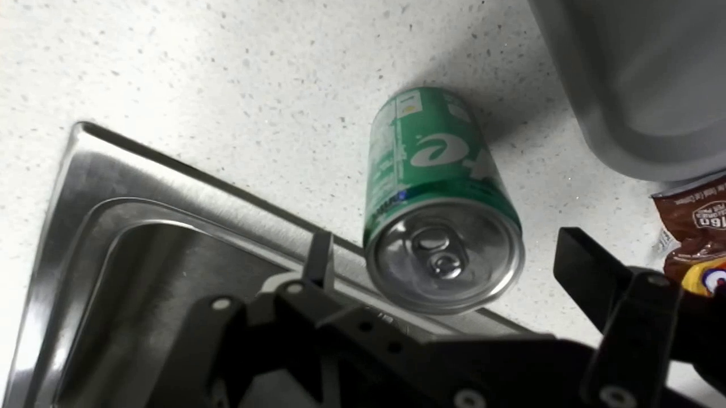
The green sprite can seen at (437, 153) is at a depth of 15.0 centimetres.
Between point (481, 89) and the green sprite can seen at (437, 153), the distance is 8.3 centimetres.
From the viewpoint of this photo, point (481, 89) is 21.4 centimetres away.
Comparing point (255, 261) and point (249, 96), the smaller distance from the camera belongs to point (249, 96).
The camera is separated from point (551, 93) by 21.5 centimetres.
Out of point (422, 251) and point (611, 97), closest to the camera is point (422, 251).
Measured from the camera, point (406, 49) is 20.3 centimetres away.
